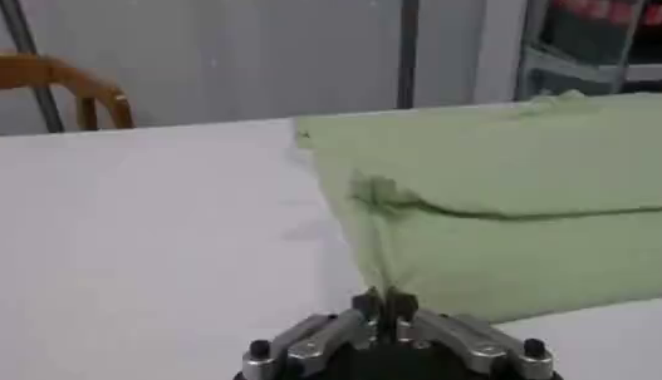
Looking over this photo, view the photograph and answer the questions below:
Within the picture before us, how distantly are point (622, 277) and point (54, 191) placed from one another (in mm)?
406

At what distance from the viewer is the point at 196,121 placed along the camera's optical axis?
61.51 inches

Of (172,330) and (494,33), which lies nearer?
(172,330)

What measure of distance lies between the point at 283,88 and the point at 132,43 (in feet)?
1.656

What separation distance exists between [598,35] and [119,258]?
1.174 metres

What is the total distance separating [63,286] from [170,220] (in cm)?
7.5

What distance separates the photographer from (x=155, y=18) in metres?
1.380

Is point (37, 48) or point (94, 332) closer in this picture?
point (94, 332)

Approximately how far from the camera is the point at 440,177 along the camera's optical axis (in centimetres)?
34.9

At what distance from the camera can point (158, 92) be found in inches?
58.73

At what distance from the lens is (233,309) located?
0.221m

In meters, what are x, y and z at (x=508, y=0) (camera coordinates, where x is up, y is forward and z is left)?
(0.639, 1.373, -0.599)

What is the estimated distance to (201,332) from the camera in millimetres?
207

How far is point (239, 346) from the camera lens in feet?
0.656

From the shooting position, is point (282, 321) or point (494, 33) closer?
point (282, 321)

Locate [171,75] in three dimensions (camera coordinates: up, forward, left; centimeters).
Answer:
(39.1, 147.4, 54.4)

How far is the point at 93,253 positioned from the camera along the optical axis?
0.871ft
